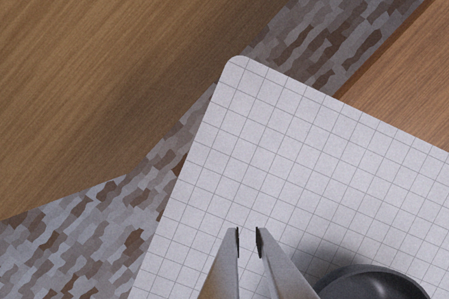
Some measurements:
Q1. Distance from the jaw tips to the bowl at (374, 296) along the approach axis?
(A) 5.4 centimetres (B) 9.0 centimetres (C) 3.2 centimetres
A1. (B)

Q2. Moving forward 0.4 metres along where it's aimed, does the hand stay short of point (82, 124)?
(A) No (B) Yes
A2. (A)

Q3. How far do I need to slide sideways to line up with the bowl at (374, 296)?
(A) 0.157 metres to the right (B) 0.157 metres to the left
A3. (A)

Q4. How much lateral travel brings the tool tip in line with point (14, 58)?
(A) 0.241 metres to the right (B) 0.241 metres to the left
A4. (B)

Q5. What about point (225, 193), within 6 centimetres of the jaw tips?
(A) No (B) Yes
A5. (A)

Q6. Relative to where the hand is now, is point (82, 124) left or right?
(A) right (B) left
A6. (B)

